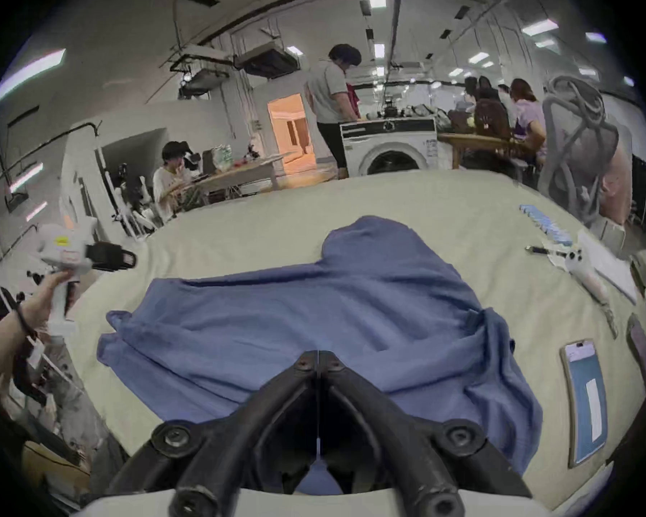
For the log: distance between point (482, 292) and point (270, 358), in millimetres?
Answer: roughly 276mm
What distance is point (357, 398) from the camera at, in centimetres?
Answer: roughly 6.5cm
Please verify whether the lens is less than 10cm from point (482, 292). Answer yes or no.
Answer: no
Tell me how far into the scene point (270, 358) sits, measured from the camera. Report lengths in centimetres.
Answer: roughly 18.8cm
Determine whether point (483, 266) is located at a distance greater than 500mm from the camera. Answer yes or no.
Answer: no
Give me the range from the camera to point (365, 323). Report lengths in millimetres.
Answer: roughly 207mm
